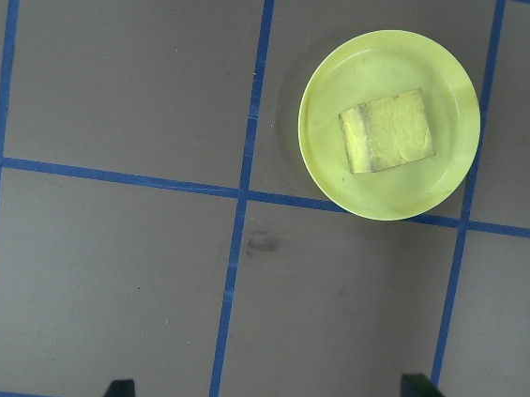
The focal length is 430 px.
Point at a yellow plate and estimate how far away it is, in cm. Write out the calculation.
Position in the image: (385, 63)
Edges: (323, 190), (455, 58)
Apparent size = sqrt((455 - 323)^2 + (190 - 58)^2) = 187 px
True size ≈ 18.2 cm
Distance from the camera = focal length * true size / apparent size = 430 * 18.2 / 187 = 41.9 cm
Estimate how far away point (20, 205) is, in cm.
42.7
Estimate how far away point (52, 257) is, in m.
0.434
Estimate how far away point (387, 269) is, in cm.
45.8
